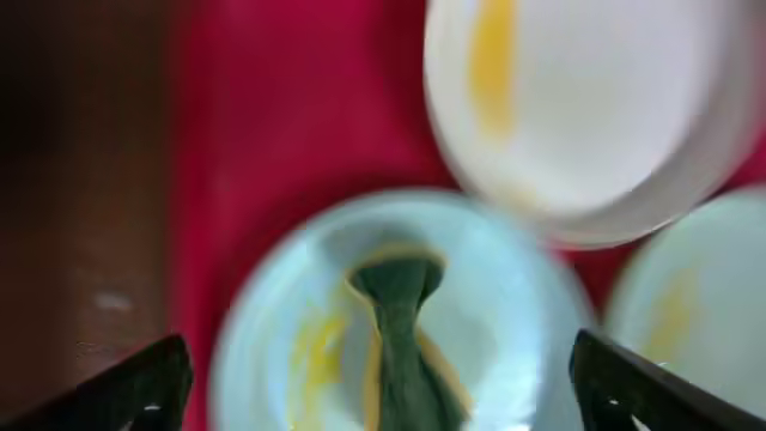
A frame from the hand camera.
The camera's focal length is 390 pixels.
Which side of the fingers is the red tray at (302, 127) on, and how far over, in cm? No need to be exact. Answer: left 4
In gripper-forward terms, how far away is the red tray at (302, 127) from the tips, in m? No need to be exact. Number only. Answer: 0.13
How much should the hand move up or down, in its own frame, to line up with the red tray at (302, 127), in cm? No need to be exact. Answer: up 3
